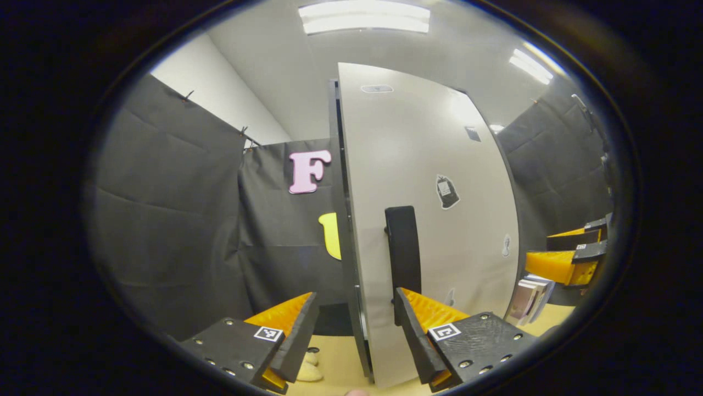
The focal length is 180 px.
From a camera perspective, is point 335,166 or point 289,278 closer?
point 335,166

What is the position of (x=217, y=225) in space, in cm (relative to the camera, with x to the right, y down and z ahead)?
(-74.1, 15.1, 76.5)

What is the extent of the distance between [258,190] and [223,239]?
17.19 inches

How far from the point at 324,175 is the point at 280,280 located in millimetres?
793

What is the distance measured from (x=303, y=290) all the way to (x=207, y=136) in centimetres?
123.2

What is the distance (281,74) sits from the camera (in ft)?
5.049

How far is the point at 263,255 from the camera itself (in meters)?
0.868

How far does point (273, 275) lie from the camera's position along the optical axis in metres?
0.829

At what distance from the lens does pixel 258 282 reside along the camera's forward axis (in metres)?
0.795

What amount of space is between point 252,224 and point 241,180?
388 millimetres

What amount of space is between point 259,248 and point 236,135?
1.060 meters

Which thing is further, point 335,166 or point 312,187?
point 312,187

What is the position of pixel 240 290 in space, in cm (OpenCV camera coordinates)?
(-61.5, 56.2, 72.0)

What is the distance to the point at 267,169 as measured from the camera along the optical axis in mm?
1127

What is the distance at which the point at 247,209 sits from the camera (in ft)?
3.203

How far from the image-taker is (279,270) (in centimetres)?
84.7

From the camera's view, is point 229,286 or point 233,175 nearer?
point 229,286

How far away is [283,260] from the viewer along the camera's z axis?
2.869 feet

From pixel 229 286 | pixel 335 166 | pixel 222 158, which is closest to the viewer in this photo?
pixel 335 166

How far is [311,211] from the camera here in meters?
1.030

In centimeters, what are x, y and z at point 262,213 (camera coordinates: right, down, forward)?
(-54.0, 8.6, 97.9)

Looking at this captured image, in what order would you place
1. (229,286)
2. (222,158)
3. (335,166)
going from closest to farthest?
(335,166)
(229,286)
(222,158)

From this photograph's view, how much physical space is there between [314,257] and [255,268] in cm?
36.7
